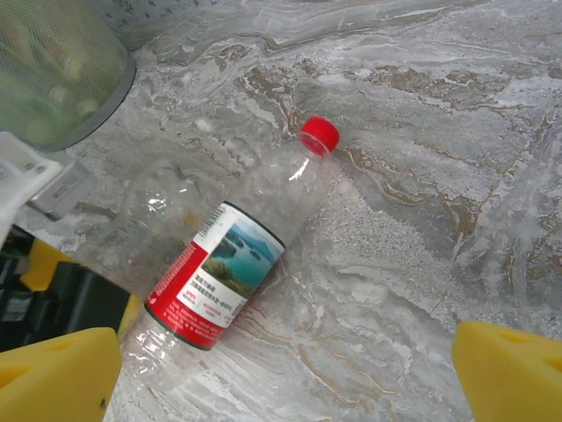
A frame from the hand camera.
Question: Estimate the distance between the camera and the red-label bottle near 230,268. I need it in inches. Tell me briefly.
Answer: The depth is 9.1 in.

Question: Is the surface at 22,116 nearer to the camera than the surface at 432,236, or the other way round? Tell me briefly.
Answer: The surface at 432,236.

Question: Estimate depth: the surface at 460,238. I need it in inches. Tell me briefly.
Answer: Estimated at 9.3 in.

